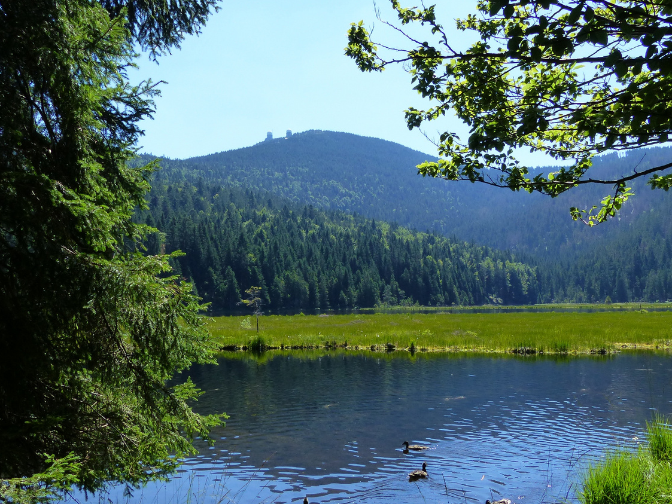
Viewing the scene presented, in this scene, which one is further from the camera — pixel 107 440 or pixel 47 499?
pixel 107 440

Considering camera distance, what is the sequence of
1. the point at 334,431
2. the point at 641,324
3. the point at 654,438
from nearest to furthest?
the point at 654,438, the point at 334,431, the point at 641,324

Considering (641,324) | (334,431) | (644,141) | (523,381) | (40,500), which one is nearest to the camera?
(40,500)

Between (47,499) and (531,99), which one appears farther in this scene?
(531,99)

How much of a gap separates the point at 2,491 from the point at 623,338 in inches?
1547

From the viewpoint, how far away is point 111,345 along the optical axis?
18.5 ft

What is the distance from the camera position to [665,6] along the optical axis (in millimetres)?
4502

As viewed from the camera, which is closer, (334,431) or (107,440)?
(107,440)

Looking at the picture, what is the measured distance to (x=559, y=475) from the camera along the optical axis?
38.4 feet

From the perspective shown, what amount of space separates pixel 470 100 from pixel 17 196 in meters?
4.91

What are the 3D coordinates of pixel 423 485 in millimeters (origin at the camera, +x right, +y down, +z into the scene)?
(1843, 4957, 11143)

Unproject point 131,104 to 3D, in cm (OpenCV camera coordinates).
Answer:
(-253, -182, 649)

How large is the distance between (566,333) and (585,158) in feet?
116

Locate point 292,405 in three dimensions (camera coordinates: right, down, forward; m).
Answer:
(-1.61, 5.69, 19.37)

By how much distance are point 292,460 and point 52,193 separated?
1019 cm

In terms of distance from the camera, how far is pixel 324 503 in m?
10.1

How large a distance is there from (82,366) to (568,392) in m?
20.3

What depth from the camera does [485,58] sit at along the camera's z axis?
19.3 feet

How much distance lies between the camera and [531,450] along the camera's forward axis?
13728 millimetres

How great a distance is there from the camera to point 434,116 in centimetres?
699

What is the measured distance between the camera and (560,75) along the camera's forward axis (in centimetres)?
609

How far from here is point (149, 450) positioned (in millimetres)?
5835

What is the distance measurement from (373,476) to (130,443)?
7.53 m
